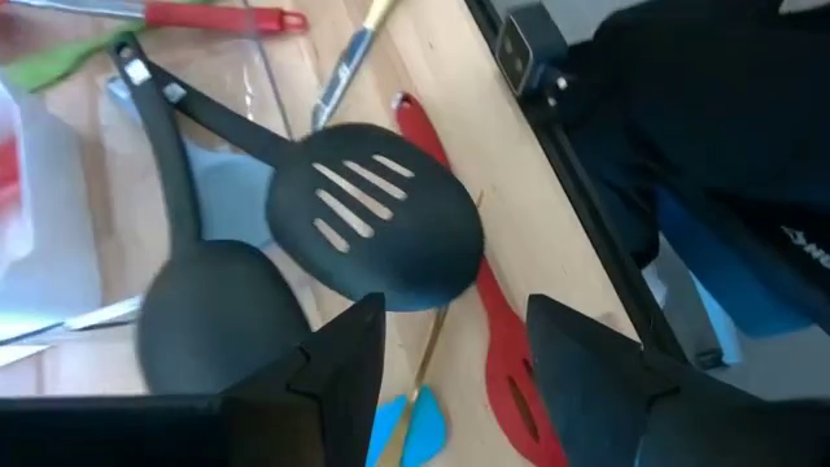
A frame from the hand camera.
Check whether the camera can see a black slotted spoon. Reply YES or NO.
YES.
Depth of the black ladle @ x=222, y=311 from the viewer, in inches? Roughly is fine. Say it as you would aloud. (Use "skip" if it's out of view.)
Seven inches.
